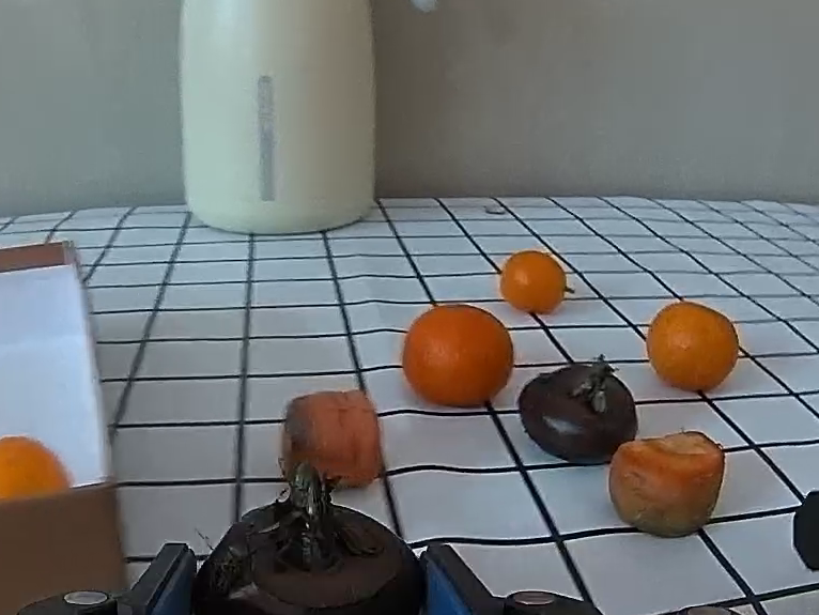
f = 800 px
[request] I need to know which is nearer the camera, the small orange fruit located at [456, 358] or the dark fruit located at [307, 590].
[reply] dark fruit
[request] The small orange fruit located at [456, 358] less wide than 20 mm?
[reply] No
[request] In three-dimensional space, how far apart are the dark fruit located at [307, 590] and the small orange fruit located at [456, 358]? In millimeters, please.
[reply] 167
